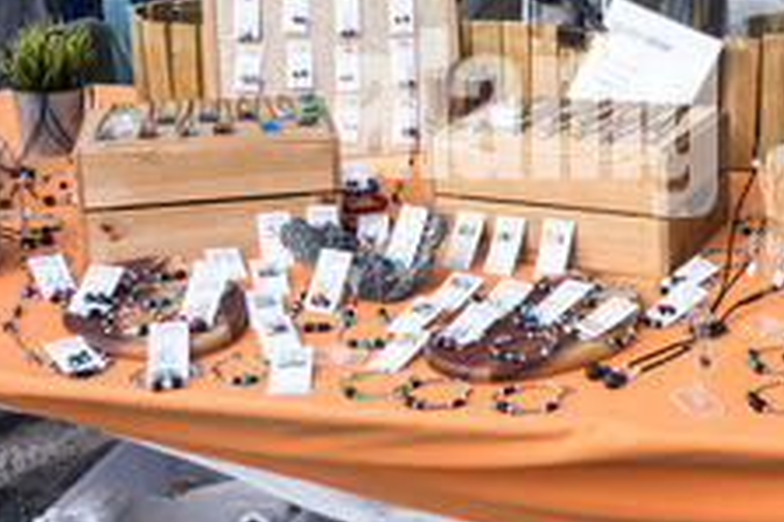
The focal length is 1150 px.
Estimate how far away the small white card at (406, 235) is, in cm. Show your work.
Edges: (418, 204), (396, 264)
True size ≈ 9.3 cm
Size in pixels = sqrt((418 - 396)^2 + (264 - 204)^2) = 64 px
Distance from the camera = focal length * true size / size in pixels = 1150 * 9.3 / 64 = 167.1 cm
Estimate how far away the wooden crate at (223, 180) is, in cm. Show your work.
Edges: (74, 183), (340, 170)
True size ≈ 40.0 cm
Size in pixels = sqrt((340 - 74)^2 + (183 - 170)^2) = 266 px
Distance from the camera = focal length * true size / size in pixels = 1150 * 40.0 / 266 = 172.9 cm
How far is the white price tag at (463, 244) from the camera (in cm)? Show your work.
Edges: (473, 212), (455, 270)
True size ≈ 9.0 cm
Size in pixels = sqrt((473 - 455)^2 + (270 - 212)^2) = 61 px
Distance from the camera = focal length * true size / size in pixels = 1150 * 9.0 / 61 = 169.7 cm
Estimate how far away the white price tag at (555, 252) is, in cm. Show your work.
Edges: (559, 219), (550, 278)
True size ≈ 8.6 cm
Size in pixels = sqrt((559 - 550)^2 + (278 - 219)^2) = 60 px
Distance from the camera = focal length * true size / size in pixels = 1150 * 8.6 / 60 = 164.8 cm
